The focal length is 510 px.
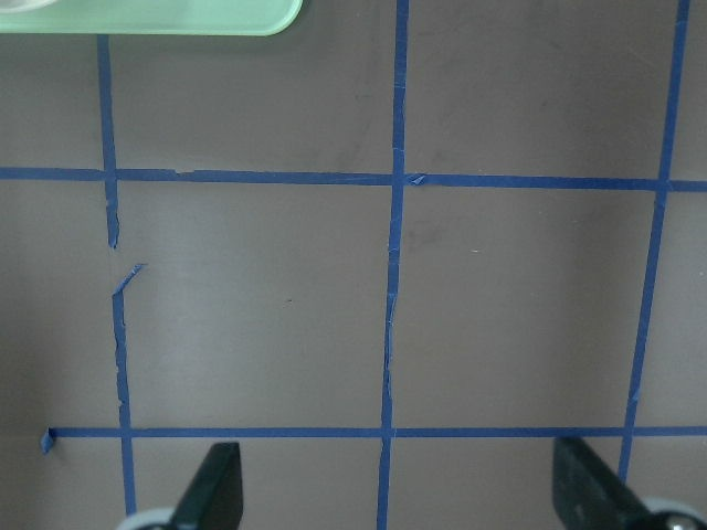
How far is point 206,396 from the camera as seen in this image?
18.91 inches

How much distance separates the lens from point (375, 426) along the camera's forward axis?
19.47 inches

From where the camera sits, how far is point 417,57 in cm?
42.9

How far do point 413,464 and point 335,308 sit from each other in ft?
0.582

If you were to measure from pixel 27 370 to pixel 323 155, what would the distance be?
33.3 centimetres

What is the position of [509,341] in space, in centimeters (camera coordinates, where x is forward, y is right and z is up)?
(48.4, 14.6, -7.1)

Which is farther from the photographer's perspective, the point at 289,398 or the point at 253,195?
the point at 289,398

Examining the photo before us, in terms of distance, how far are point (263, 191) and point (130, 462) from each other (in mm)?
290

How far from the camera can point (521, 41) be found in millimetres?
430

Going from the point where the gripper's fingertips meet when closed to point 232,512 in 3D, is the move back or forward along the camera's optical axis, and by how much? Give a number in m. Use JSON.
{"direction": "back", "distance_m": 0.025}

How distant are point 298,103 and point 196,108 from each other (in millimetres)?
86

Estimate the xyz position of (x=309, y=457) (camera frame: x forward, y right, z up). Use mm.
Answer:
(498, -44, -185)

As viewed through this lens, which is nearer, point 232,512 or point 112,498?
point 232,512

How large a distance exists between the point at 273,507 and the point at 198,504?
0.438 m

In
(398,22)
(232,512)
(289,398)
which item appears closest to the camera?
(232,512)

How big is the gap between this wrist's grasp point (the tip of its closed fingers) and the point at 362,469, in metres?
0.371

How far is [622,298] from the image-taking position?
18.92 inches

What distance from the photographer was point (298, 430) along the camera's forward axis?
0.492 m

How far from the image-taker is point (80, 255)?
0.449 metres

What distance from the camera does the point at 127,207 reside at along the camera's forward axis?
0.442 meters

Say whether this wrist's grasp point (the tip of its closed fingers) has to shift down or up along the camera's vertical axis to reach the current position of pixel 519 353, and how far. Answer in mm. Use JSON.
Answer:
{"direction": "down", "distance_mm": 25}

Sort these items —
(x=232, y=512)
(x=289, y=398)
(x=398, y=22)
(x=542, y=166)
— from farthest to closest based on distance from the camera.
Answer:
(x=289, y=398) → (x=542, y=166) → (x=398, y=22) → (x=232, y=512)

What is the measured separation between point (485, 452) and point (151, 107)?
1.447 ft

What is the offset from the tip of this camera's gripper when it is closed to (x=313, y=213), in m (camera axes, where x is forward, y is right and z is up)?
(0.291, -0.049, 0.104)

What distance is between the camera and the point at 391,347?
479 mm

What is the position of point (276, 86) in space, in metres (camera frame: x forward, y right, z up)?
(0.428, -0.065, 0.150)
